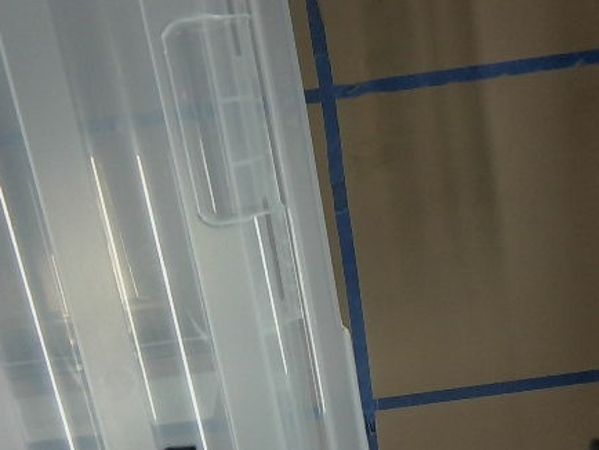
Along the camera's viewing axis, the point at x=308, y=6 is 0.43 meters out.
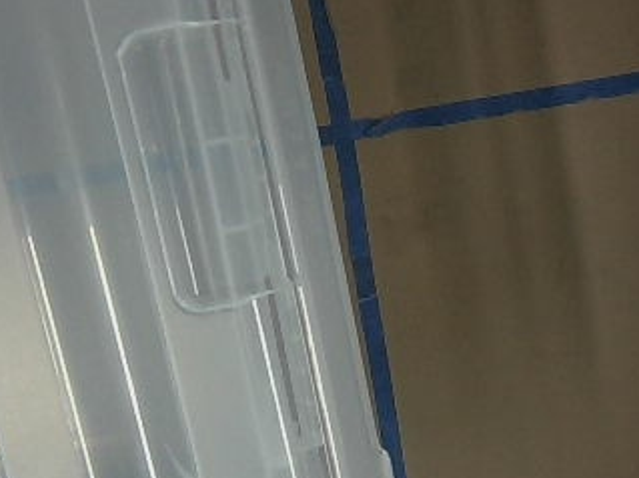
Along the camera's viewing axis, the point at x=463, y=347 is 0.47 meters out.
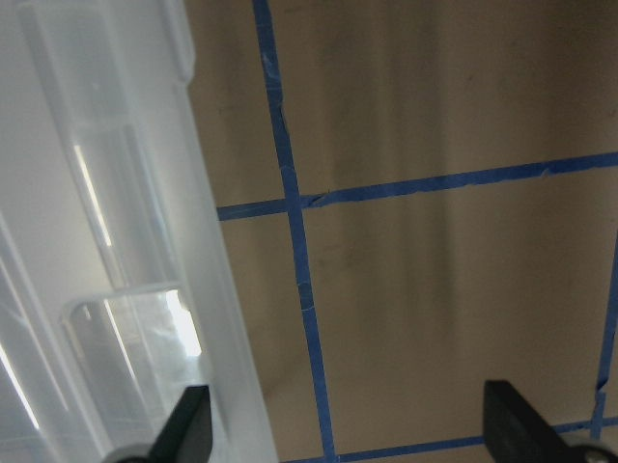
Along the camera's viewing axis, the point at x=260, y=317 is 0.34 meters out.
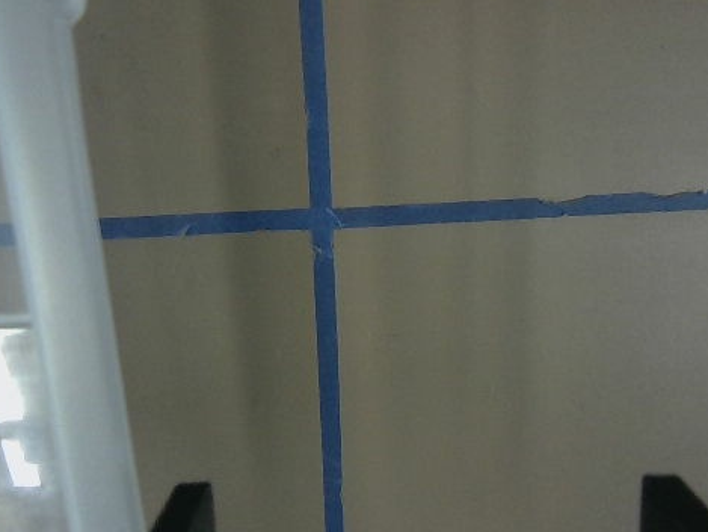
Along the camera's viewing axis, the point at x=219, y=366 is 0.34 meters out.
